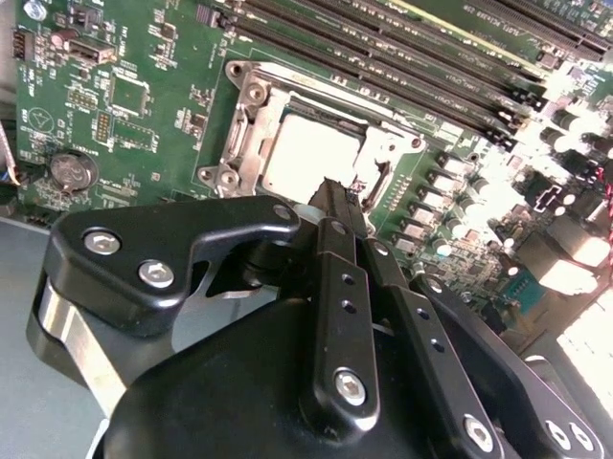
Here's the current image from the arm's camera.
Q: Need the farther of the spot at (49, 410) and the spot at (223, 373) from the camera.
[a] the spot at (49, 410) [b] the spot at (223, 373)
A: a
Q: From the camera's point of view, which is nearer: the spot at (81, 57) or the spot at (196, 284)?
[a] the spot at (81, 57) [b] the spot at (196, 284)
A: b
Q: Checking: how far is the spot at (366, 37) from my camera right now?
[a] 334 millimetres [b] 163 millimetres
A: b
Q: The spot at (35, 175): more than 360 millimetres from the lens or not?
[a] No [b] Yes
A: a
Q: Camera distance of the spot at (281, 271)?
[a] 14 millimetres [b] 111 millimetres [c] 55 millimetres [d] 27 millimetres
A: b
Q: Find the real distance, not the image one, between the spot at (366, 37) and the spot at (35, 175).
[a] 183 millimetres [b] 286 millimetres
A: a
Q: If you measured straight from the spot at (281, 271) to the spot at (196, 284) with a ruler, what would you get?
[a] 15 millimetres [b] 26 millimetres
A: b
